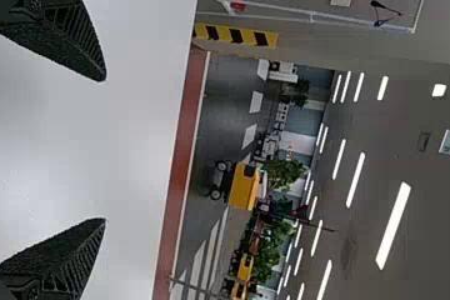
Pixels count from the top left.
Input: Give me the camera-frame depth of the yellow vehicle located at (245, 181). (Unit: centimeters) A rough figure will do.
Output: The depth is 436 centimeters.
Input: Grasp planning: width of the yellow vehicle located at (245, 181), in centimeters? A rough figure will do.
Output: About 41 centimeters, judging by the image.
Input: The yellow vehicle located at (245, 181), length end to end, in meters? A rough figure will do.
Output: About 0.69 meters, I think.
